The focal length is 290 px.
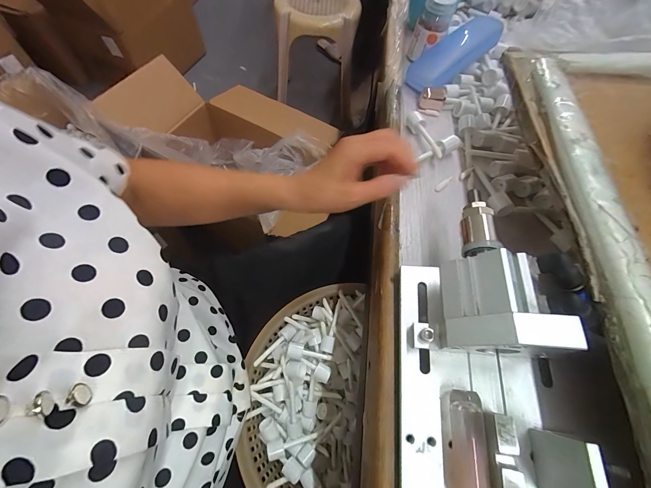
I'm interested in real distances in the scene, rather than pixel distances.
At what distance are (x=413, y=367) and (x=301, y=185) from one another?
18.6 centimetres

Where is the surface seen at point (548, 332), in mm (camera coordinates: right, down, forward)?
(134, 53, 172)

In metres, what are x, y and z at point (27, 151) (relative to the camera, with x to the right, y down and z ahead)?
(-0.170, -0.053, 0.163)

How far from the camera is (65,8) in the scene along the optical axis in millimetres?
1122

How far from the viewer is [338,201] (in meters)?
0.255

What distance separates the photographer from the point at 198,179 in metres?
0.285

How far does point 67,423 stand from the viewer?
129 millimetres

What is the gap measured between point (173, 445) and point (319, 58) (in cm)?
189.1

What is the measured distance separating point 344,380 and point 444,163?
0.332 metres

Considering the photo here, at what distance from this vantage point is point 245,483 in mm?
338

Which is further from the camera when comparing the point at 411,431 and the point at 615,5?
the point at 615,5

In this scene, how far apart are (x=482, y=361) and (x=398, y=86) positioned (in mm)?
373

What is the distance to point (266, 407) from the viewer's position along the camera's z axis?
399 mm

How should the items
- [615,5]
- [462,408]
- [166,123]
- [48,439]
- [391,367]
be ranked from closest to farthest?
[48,439], [462,408], [391,367], [615,5], [166,123]

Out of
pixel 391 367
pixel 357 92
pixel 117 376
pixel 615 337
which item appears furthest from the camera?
pixel 357 92

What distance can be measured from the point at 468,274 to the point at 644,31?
38.9 cm

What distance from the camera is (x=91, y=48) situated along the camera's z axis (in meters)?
1.279

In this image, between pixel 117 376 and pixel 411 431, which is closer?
pixel 117 376

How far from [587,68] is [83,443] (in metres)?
0.482

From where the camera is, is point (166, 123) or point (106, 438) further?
point (166, 123)

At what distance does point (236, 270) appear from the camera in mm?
435

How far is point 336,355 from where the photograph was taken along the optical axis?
40.2 centimetres

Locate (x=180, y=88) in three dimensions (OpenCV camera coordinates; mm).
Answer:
(-491, -527, 968)
